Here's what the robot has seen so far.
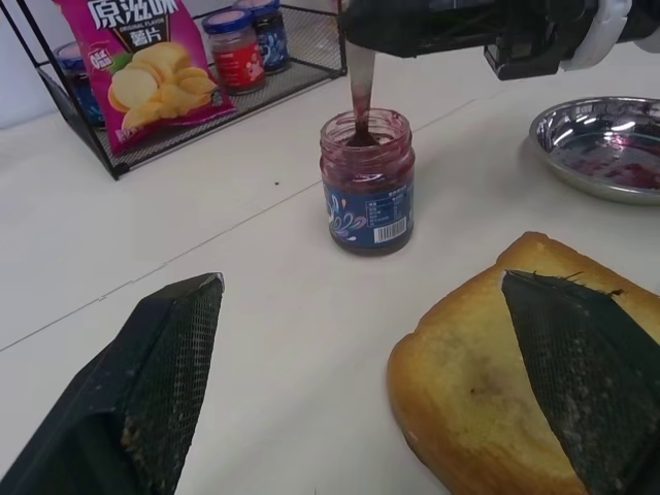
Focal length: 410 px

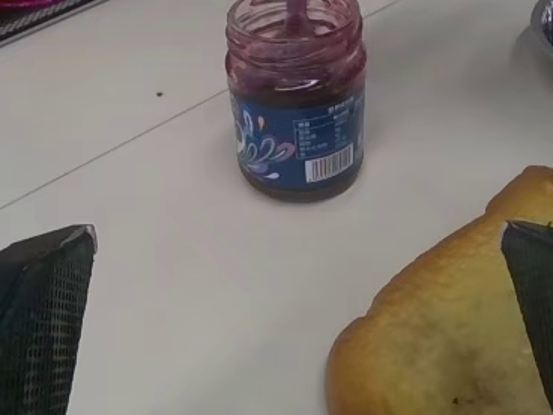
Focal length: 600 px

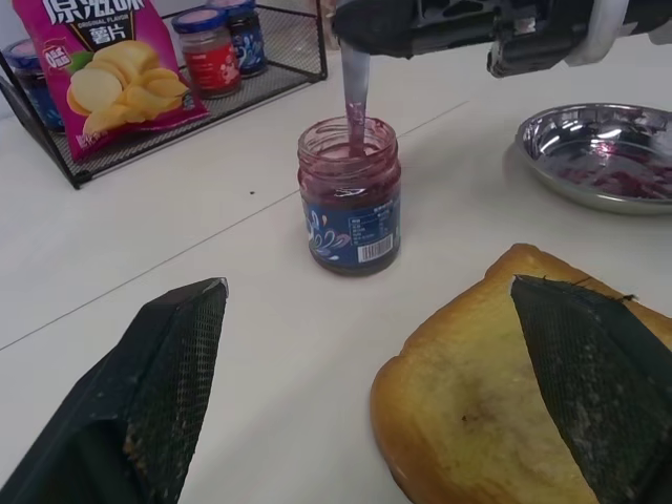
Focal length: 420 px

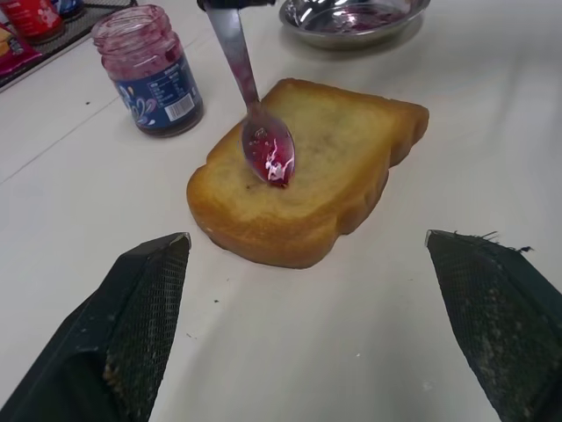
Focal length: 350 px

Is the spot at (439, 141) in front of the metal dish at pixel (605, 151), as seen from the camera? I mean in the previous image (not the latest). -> no
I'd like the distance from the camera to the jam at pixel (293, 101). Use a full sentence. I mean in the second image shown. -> From the lens, the jam at pixel (293, 101) is about 0.227 m away.
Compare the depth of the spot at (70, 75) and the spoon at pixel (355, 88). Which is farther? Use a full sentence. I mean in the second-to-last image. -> Measured from the camera, the farther of the spot at (70, 75) and the spoon at pixel (355, 88) is the spot at (70, 75).
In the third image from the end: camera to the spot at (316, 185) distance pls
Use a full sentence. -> Relative to the camera, the spot at (316, 185) sits at a depth of 0.257 m.
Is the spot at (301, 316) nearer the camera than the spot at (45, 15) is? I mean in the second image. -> yes
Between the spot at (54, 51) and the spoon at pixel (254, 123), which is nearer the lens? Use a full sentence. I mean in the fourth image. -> Of the spoon at pixel (254, 123) and the spot at (54, 51), the lower depth value goes to the spoon at pixel (254, 123).
